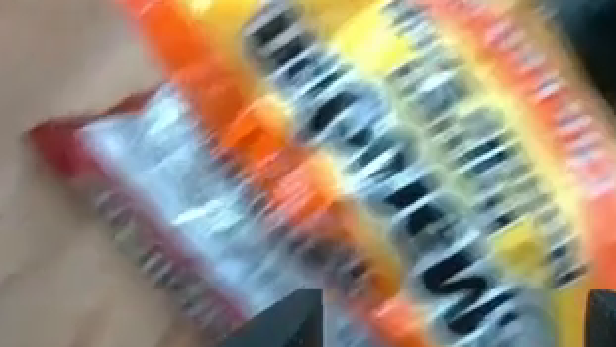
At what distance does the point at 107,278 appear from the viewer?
17.0 centimetres

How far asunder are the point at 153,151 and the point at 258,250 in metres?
0.039

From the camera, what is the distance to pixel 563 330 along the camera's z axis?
0.393 feet

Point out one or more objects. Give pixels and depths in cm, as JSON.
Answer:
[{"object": "white-maroon packet", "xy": [195, 274], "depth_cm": 15.7}]

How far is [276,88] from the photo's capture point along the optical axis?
0.408ft

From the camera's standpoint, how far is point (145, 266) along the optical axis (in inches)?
6.83

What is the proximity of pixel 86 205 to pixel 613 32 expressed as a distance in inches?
8.91

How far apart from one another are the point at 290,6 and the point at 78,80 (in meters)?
0.096

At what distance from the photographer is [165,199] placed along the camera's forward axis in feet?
0.529

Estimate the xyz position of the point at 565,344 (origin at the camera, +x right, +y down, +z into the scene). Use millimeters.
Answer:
(51, 34, 120)

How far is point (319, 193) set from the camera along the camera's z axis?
0.119 m

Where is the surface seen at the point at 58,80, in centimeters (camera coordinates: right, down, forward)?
(-7.1, -2.7, 20.0)

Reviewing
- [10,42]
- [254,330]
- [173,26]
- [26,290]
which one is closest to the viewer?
[254,330]

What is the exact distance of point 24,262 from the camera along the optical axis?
6.56 inches

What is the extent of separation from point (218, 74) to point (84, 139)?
6.9cm

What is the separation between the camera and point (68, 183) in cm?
18.2

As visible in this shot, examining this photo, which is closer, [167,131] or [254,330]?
[254,330]

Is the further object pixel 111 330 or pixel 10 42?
pixel 10 42
